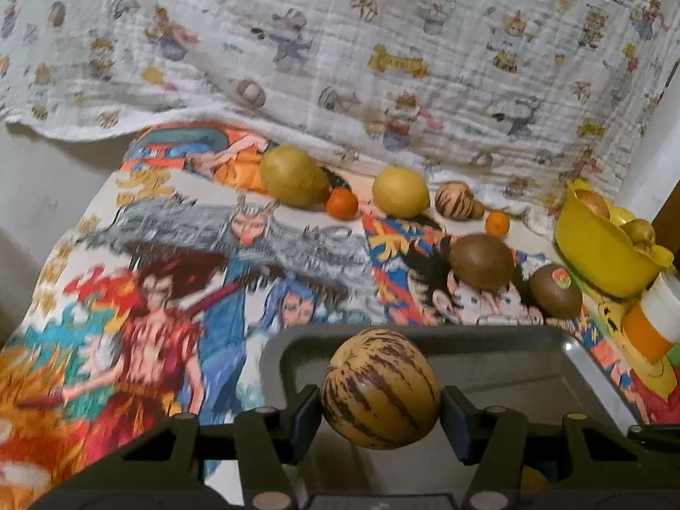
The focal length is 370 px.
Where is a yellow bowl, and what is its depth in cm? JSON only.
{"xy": [594, 245], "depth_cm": 42.8}
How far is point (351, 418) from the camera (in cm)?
13.0
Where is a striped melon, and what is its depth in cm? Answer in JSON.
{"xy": [381, 391], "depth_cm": 12.9}
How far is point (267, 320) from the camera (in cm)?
22.7
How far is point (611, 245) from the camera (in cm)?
40.6
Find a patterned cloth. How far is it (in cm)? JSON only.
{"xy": [519, 75], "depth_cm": 37.9}
